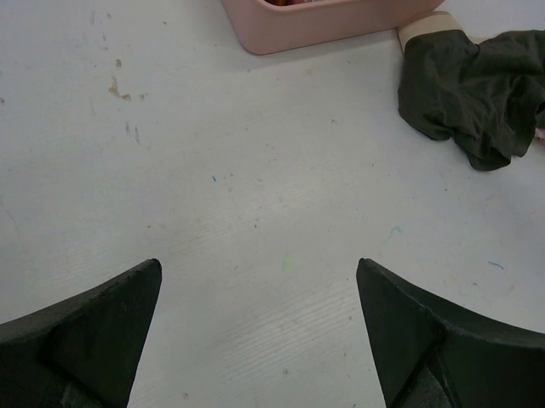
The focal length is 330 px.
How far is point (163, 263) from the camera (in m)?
0.31
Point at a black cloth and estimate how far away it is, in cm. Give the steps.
Pixel: (473, 93)
Opposite edges: (471, 42), (471, 165)
Apparent size = 165 - 42 = 123 px
Actual size: about 16.0 cm
Depth = focal length * actual size / apparent size = 330 * 16.0 / 123 = 42.9 cm
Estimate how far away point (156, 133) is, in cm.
33.0
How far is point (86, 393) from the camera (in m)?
0.09
